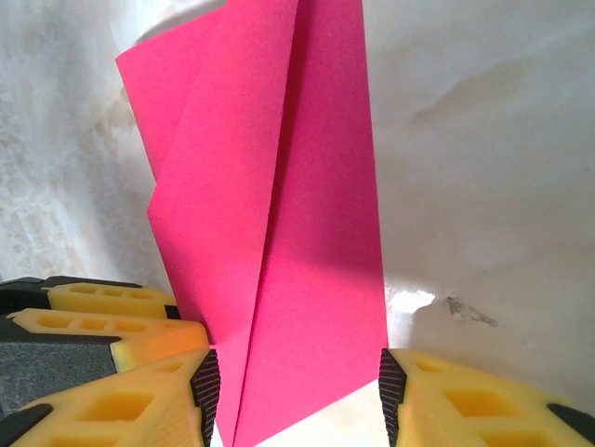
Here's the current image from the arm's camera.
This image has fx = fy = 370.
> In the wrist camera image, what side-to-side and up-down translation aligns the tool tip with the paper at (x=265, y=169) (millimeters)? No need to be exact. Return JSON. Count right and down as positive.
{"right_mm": -10, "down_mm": -41}
